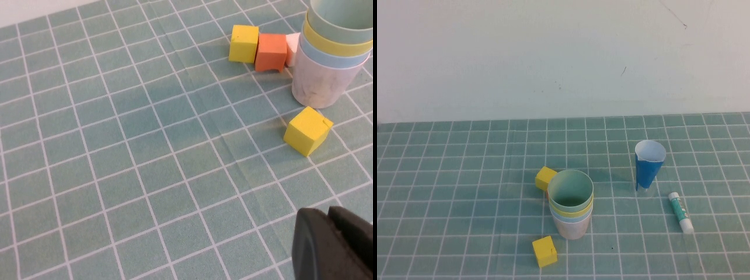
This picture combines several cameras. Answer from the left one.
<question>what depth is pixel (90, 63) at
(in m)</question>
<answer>0.519 m</answer>
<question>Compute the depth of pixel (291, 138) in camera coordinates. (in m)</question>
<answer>0.419 m</answer>
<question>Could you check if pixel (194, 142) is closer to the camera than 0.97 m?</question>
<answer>yep</answer>
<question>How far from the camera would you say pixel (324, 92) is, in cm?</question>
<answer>42.1 cm</answer>
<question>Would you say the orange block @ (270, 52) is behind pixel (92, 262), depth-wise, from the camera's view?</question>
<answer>yep</answer>
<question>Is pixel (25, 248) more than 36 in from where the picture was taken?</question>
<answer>nope</answer>
